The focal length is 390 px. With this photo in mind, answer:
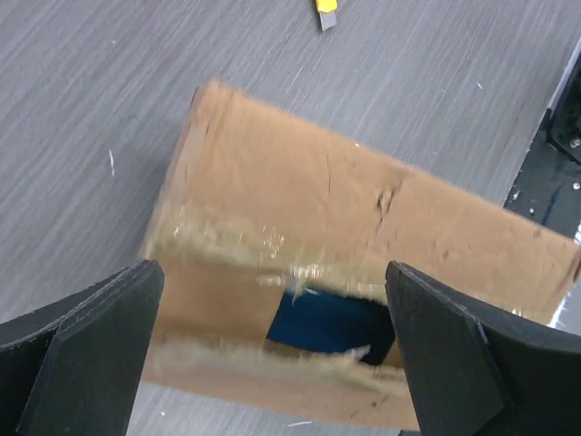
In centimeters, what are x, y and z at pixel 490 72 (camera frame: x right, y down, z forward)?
(24.5, -17.8, 48.1)

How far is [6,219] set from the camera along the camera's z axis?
12.24 inches

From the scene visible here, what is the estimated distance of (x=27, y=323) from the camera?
8.3cm

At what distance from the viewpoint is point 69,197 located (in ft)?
1.072

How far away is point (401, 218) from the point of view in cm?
21.6

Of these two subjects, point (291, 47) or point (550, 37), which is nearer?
point (291, 47)

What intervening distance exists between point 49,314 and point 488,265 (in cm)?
23.2

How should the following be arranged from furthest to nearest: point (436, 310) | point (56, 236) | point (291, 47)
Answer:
point (291, 47) > point (56, 236) > point (436, 310)

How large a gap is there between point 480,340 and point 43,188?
348mm

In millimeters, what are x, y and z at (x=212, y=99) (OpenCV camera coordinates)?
(-35, -54, 176)

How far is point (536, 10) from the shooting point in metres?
0.515

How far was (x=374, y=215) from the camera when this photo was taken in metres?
0.211

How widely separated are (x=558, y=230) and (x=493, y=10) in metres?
0.286

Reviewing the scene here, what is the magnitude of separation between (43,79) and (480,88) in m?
0.466

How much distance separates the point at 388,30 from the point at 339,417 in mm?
399

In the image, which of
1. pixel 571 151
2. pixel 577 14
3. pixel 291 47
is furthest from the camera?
pixel 577 14

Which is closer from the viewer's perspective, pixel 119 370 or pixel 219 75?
pixel 119 370

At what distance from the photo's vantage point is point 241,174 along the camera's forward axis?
0.614 ft

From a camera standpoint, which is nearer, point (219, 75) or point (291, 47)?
point (219, 75)

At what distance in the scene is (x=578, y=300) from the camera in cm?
48.0

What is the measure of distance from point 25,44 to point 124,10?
0.090 meters

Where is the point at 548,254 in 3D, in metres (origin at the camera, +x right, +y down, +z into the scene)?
(0.163, 0.023, 0.248)

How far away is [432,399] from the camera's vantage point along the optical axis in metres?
0.108
